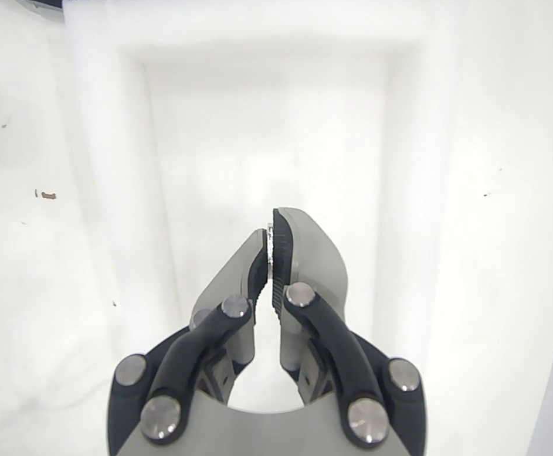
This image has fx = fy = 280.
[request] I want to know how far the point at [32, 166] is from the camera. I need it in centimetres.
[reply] 14.2 cm
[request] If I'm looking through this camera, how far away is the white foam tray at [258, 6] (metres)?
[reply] 0.124 m
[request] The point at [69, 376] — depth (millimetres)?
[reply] 175 mm
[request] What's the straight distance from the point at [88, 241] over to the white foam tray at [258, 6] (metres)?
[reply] 0.152 m
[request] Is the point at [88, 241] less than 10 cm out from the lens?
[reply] no
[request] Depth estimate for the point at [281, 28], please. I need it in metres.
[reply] 0.131 m
